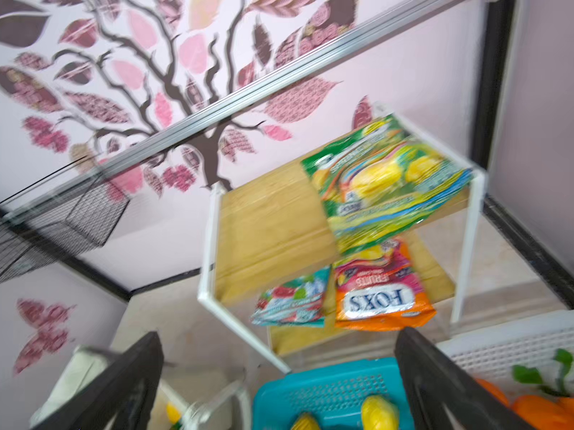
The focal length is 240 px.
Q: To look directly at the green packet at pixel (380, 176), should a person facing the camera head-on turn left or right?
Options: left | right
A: left
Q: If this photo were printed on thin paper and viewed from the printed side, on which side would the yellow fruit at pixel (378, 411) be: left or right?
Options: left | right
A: right
